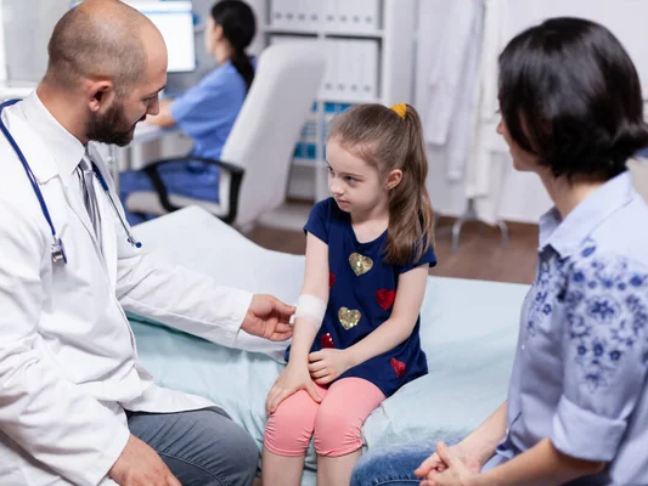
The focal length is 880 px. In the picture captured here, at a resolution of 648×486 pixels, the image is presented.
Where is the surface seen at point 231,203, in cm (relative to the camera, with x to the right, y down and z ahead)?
(-35, -15, 329)

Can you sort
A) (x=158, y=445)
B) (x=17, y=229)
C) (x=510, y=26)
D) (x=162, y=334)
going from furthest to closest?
(x=510, y=26) → (x=162, y=334) → (x=158, y=445) → (x=17, y=229)

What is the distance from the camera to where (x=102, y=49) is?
1.44 m

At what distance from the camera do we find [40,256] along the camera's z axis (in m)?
1.38

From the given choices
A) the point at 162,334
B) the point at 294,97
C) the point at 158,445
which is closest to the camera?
the point at 158,445

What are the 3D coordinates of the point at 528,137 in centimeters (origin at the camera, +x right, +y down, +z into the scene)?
(24, -12, 102)

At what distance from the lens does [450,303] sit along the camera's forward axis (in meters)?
2.23

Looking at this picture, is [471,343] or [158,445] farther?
[471,343]

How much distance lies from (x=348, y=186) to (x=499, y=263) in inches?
90.2

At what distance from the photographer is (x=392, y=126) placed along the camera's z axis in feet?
5.73

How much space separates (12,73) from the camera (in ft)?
9.93

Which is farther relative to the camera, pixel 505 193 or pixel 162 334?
pixel 505 193

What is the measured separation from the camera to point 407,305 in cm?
174

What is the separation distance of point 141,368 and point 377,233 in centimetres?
53

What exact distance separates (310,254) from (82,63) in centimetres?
62

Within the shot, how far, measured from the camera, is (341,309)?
1800 millimetres

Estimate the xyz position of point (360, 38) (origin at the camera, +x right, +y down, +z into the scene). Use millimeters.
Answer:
(181, -1016, 4344)

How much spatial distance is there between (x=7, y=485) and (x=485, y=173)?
9.65 feet

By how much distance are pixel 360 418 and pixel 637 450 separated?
2.31ft

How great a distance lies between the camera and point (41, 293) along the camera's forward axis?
4.54 ft

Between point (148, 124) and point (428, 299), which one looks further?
point (148, 124)

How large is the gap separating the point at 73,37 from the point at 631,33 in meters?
3.20

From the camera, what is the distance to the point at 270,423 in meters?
1.68
